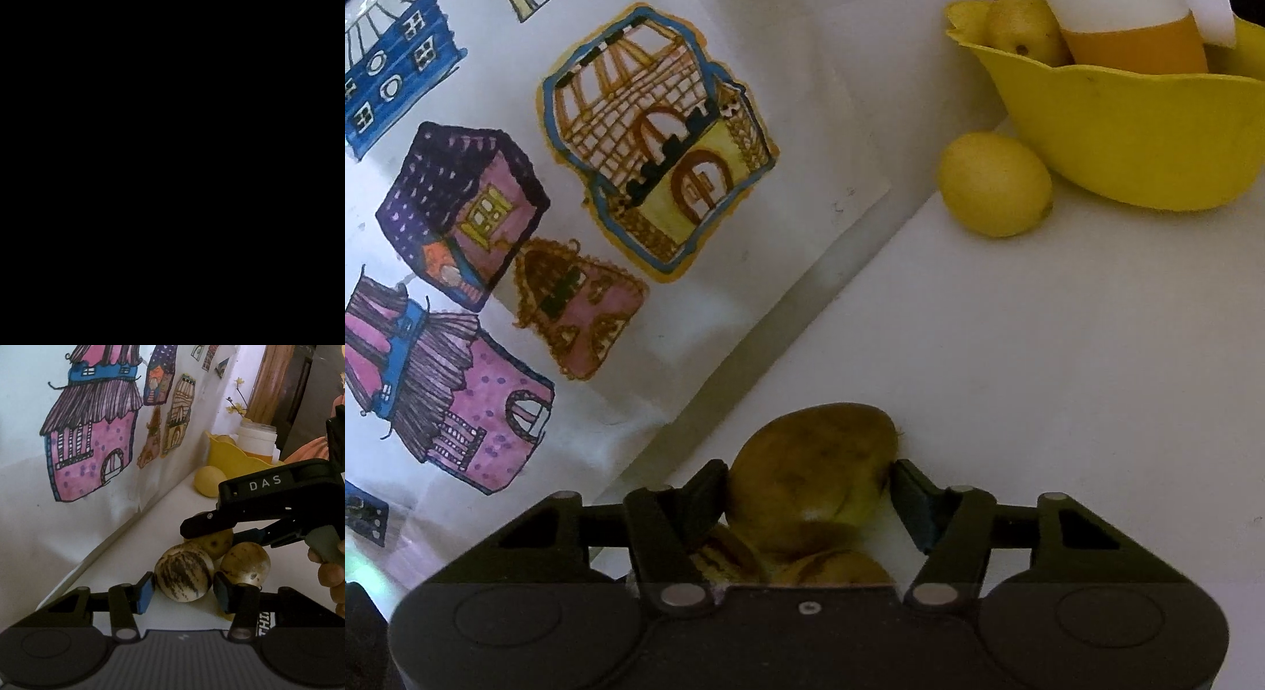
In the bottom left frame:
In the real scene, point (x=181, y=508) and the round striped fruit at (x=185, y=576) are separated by 170 mm, point to point.
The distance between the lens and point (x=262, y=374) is 374 mm.
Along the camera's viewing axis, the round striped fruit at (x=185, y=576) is 132 mm out.
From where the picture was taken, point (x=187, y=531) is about 175 mm away.
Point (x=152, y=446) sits 178 mm from the camera.
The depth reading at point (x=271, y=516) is 138 mm.
